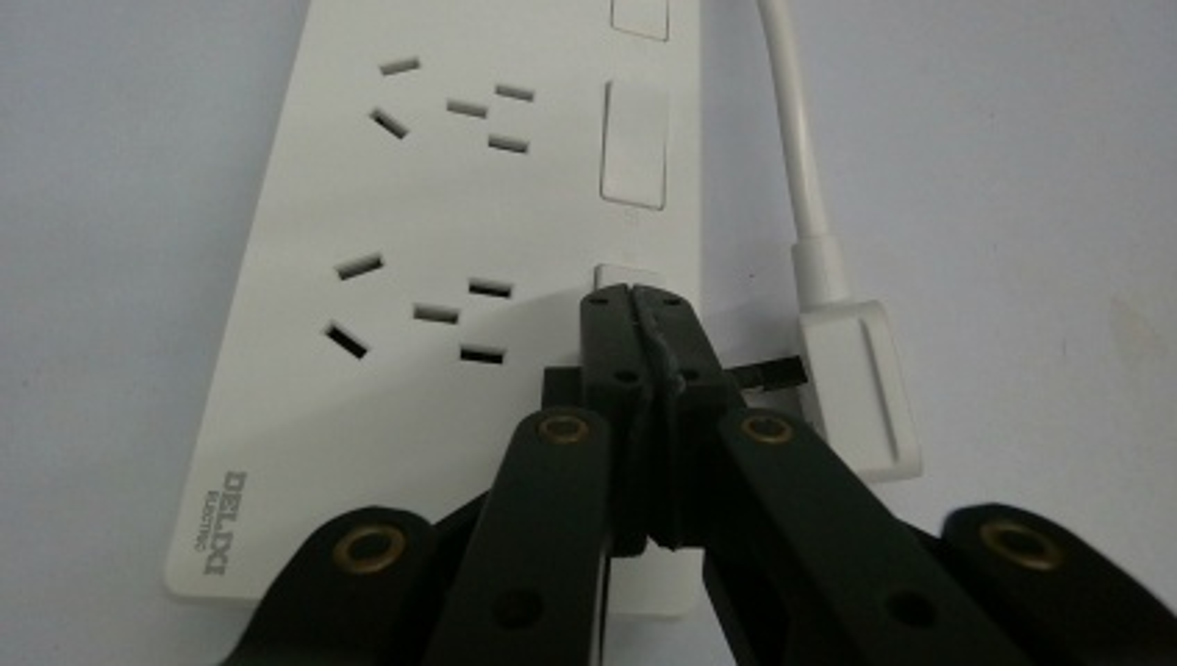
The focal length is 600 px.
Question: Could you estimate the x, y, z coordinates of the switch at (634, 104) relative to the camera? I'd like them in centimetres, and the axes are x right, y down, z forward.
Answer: 1.1, -5.0, 13.1

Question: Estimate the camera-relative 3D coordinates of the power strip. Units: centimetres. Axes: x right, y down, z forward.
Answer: -2.0, -3.1, 11.9

